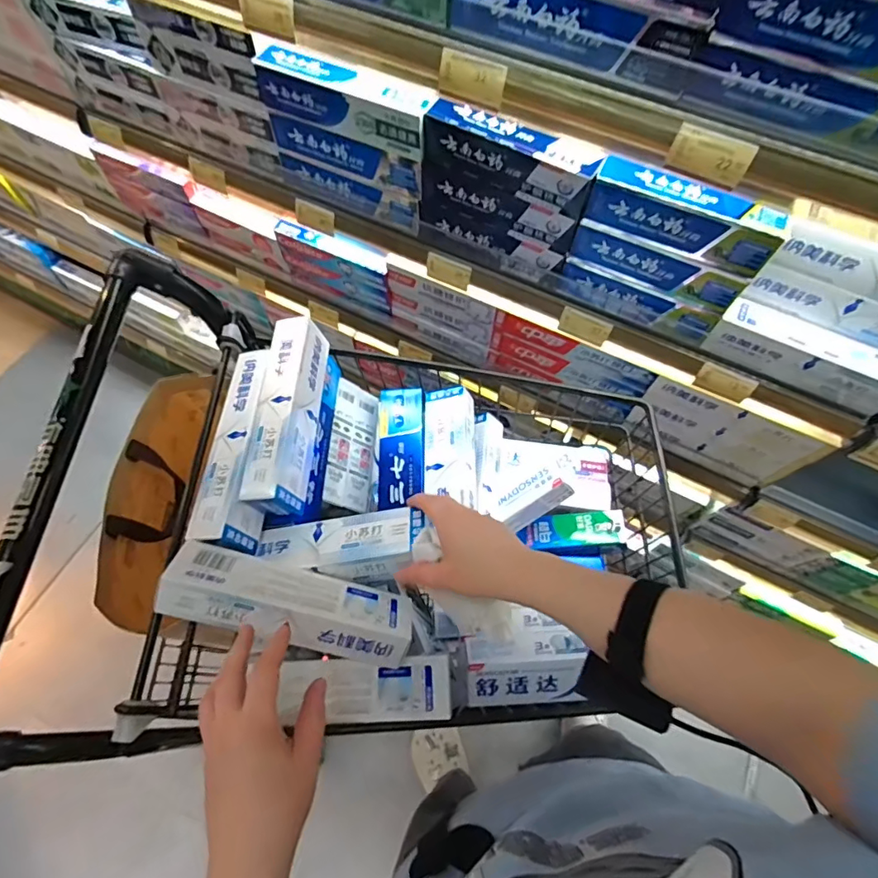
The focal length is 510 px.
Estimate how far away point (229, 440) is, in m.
0.519
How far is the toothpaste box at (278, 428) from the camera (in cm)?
56.7
